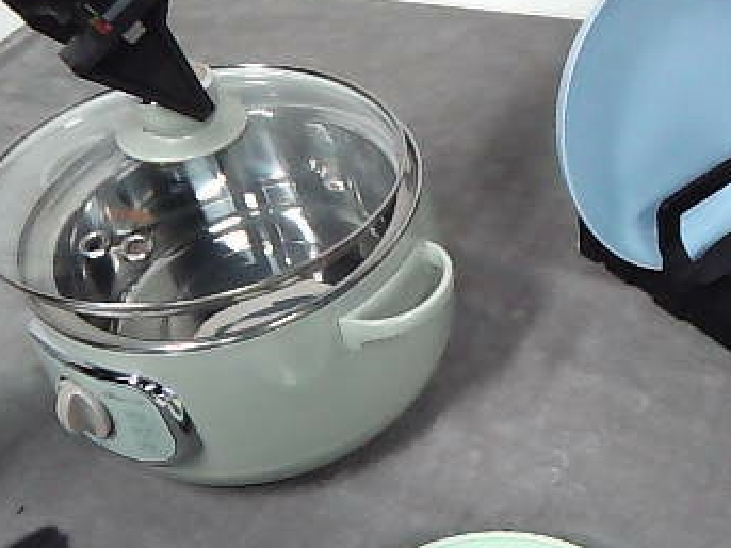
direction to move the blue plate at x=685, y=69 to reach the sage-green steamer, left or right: left
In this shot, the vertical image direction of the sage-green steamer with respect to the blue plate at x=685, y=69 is down.
